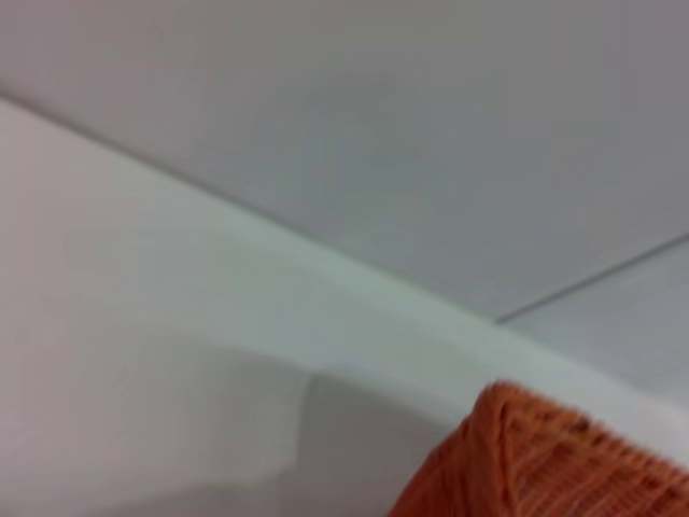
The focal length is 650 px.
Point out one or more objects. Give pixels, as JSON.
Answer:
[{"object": "basket", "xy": [550, 459]}]

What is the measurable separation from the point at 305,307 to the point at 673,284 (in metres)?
0.28

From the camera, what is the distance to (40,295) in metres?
0.23

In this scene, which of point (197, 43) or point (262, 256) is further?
point (262, 256)

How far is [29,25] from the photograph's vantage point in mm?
244

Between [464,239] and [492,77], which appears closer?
[492,77]

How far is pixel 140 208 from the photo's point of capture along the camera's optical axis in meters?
0.28

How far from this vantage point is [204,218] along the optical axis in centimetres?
30.5

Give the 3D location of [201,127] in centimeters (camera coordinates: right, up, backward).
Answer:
(-6.0, 6.0, -29.2)

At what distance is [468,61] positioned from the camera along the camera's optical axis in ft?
0.89

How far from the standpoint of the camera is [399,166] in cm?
32.3

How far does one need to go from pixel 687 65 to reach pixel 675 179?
8.7 cm

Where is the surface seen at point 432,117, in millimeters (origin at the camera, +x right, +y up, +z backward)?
(43, 65, -296)

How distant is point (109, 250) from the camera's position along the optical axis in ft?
0.86

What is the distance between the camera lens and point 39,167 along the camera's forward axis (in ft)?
0.85

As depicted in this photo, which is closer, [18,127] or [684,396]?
[18,127]

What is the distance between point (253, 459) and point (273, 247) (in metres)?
0.11

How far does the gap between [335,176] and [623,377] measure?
35.9 cm
